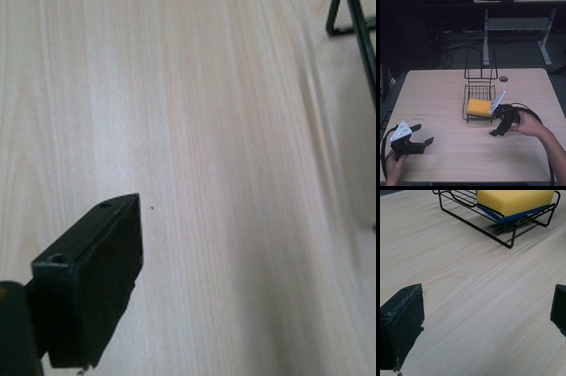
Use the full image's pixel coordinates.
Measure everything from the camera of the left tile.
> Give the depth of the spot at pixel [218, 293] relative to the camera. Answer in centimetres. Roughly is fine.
16
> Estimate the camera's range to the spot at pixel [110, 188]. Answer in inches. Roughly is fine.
7
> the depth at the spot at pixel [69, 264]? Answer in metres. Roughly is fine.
0.07
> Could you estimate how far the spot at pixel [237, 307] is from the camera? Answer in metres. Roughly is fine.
0.16
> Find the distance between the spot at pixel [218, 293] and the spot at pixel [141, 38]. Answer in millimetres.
144
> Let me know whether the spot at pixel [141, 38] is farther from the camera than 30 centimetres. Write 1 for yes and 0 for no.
0
